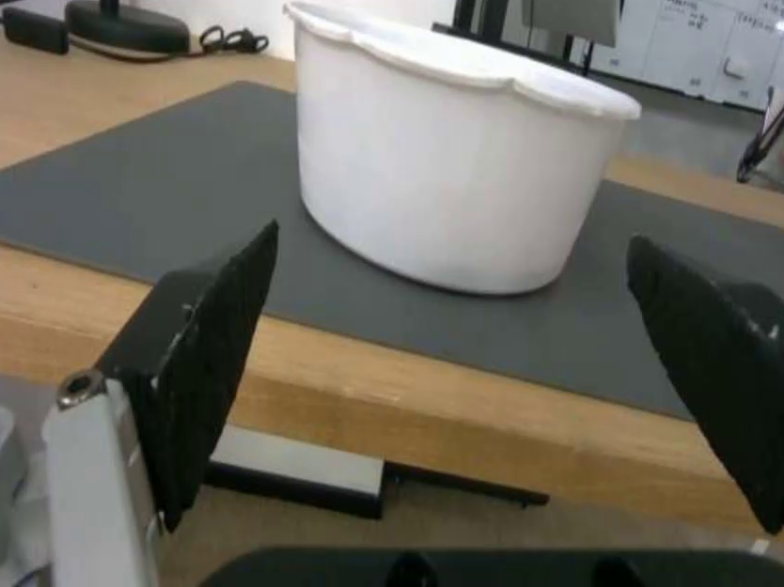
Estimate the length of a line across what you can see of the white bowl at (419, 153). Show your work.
Physical span ≈ 17.5 cm
Opposite edges: (298, 117), (590, 204)
Span in the image = sqrt((590 - 298)^2 + (204 - 117)^2) = 305 px
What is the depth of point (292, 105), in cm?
52.2
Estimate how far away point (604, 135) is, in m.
0.246
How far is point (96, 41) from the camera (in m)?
0.564
